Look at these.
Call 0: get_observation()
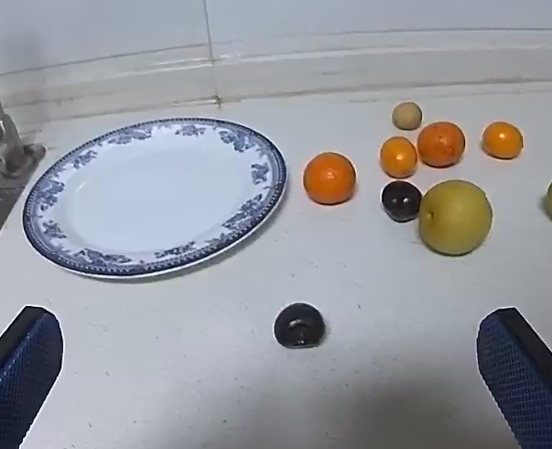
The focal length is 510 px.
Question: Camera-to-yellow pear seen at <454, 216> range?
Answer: 0.309 metres.

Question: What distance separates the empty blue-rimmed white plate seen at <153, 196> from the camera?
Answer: 0.401 metres.

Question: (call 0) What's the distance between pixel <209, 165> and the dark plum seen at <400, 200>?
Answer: 0.169 metres.

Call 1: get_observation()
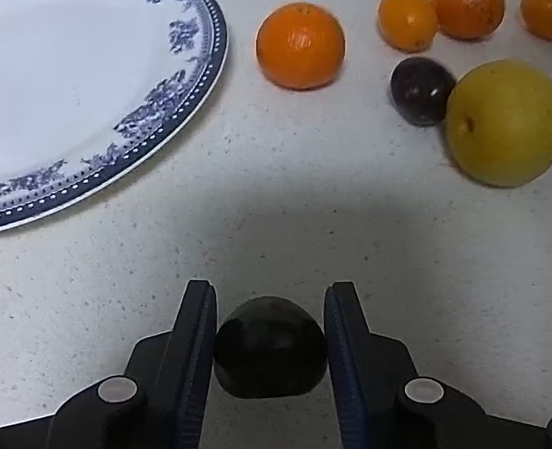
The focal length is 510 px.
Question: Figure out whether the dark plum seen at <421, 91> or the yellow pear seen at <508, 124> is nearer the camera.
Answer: The yellow pear.

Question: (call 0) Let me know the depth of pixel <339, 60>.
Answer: 0.518 metres.

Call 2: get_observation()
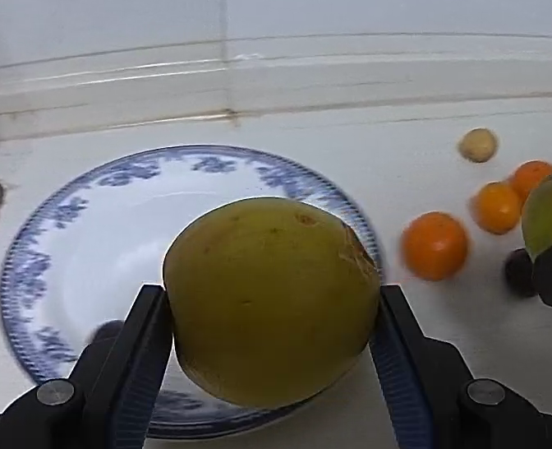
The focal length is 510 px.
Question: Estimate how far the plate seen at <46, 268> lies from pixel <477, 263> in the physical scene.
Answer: 0.260 metres.

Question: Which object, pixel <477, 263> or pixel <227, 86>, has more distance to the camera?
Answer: Pixel <227, 86>.

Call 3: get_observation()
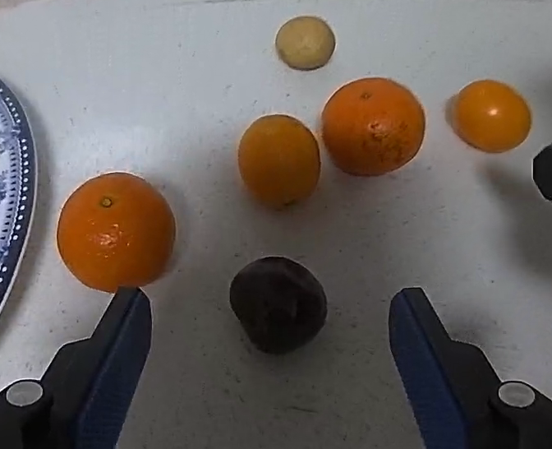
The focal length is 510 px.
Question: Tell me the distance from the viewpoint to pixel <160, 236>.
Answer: 0.156 metres.

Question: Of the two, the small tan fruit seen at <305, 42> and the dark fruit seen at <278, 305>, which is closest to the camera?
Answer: The dark fruit.

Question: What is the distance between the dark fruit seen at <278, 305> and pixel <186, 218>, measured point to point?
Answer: 0.059 metres.

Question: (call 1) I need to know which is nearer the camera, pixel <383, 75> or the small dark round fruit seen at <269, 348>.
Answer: The small dark round fruit seen at <269, 348>.

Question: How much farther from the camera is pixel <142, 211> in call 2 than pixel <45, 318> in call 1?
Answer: 0.166 metres.

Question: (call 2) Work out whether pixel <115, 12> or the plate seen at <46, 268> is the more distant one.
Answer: Pixel <115, 12>.

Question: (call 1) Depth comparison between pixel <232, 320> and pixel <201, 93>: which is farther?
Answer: Pixel <201, 93>.

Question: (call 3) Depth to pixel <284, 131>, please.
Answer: 0.178 metres.

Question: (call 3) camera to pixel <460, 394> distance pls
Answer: 0.080 metres.

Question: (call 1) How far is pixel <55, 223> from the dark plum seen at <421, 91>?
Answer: 0.153 metres.

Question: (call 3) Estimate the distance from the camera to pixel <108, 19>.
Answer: 0.256 metres.

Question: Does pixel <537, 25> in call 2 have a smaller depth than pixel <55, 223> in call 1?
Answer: Nope.

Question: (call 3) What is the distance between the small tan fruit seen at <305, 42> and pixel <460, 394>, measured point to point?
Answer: 0.183 metres.

